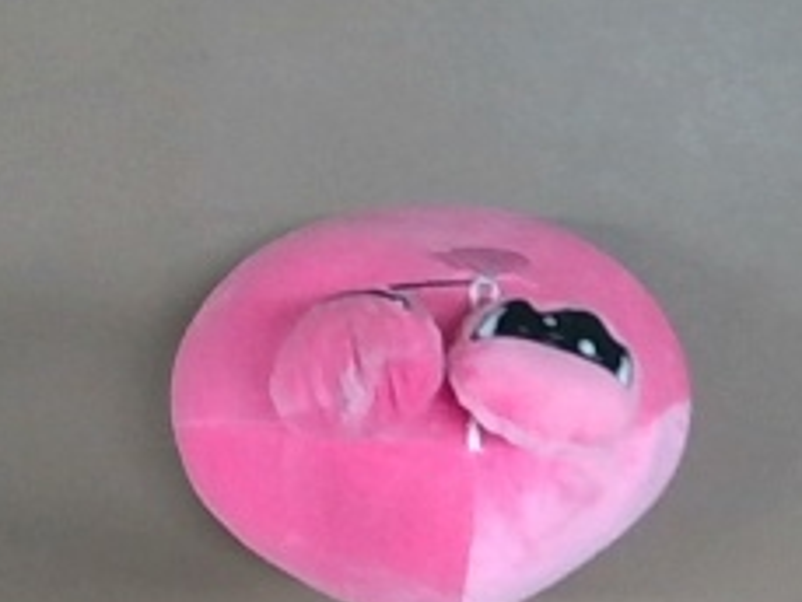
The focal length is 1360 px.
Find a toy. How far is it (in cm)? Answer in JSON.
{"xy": [432, 407], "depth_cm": 40.6}
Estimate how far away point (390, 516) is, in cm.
43.5
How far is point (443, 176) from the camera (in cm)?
54.9
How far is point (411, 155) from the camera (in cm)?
54.7
